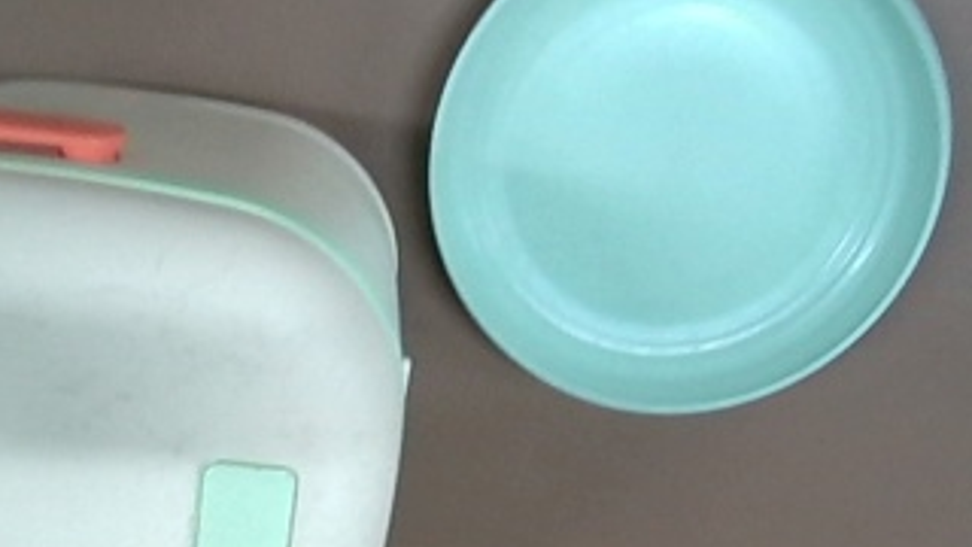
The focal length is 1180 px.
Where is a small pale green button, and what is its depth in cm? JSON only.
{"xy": [244, 542], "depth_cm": 31.4}
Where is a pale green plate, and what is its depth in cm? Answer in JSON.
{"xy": [687, 156], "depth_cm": 46.3}
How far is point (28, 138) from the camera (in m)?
0.313
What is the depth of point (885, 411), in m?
0.516
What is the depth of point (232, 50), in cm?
44.5
